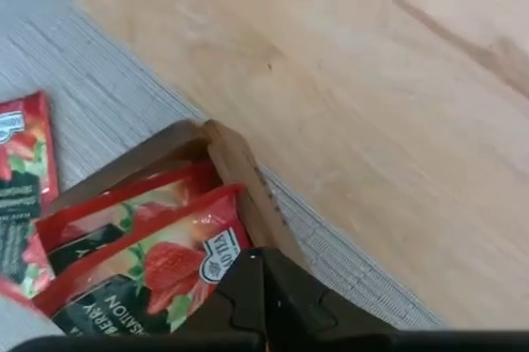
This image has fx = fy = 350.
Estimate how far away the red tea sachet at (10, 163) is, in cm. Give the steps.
Actual span ≈ 7.2 cm
Edges: (5, 103), (15, 220)
Span in pixels = √((15 − 5)² + (220 − 103)²) = 117 px
Distance from the camera = focal length × actual span ÷ span in pixels = 350 × 7.2 ÷ 117 = 21.5 cm
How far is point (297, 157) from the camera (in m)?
0.17
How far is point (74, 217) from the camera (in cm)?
12.0
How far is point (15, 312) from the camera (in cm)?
22.0
